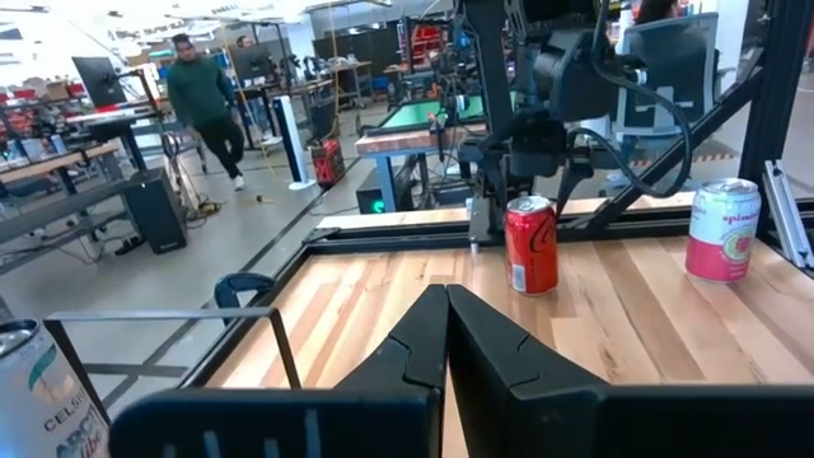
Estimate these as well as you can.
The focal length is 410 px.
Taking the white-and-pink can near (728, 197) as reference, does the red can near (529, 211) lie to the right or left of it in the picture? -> Left
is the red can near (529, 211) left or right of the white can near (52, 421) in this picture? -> Right
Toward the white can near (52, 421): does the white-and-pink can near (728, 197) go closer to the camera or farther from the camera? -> Closer
